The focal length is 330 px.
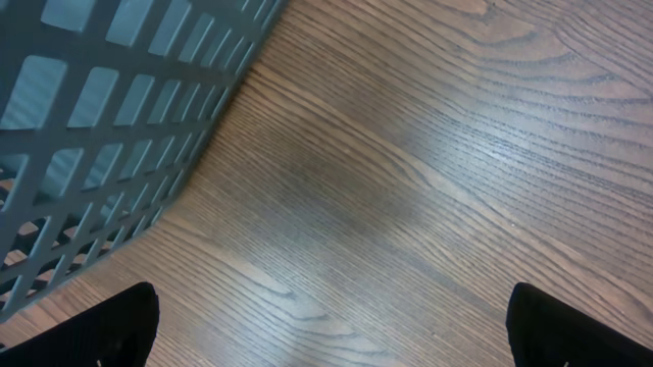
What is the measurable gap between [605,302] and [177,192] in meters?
0.373

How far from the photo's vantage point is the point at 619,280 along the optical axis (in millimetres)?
258

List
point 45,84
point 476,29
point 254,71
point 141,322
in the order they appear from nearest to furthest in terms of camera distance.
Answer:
point 141,322 < point 476,29 < point 254,71 < point 45,84

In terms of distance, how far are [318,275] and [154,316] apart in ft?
0.704

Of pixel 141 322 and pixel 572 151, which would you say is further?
pixel 572 151

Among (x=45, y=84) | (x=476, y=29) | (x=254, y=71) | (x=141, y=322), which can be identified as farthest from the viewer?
(x=45, y=84)

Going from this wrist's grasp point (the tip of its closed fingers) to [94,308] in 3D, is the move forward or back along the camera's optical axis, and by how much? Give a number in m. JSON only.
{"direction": "back", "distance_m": 0.020}

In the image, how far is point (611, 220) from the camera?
0.827 ft

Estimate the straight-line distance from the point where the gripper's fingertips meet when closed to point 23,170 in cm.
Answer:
13.0

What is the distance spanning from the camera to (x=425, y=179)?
0.271 metres

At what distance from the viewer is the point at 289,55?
10.76 inches

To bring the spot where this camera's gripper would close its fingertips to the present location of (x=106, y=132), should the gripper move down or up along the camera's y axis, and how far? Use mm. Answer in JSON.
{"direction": "up", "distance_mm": 60}

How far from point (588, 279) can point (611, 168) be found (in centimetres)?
9.0

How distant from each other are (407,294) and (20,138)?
0.273 metres

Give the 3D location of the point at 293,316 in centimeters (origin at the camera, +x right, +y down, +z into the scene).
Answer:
(-3.3, 12.5, 31.2)

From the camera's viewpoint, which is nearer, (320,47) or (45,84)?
(320,47)

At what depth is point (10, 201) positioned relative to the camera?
0.133 m

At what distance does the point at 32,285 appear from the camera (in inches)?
7.13

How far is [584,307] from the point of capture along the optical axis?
0.266m

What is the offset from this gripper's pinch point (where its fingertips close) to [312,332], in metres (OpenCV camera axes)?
(-0.014, 0.106, 0.216)

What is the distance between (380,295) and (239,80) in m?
0.221

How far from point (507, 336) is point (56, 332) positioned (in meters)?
0.103

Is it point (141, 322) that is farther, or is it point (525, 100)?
point (525, 100)

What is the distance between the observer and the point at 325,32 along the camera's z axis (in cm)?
26.6

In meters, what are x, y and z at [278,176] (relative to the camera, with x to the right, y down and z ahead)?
(-0.044, -0.007, 0.292)

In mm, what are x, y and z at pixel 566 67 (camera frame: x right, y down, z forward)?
(176, -86, 241)

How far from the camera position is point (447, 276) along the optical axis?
11.06 inches
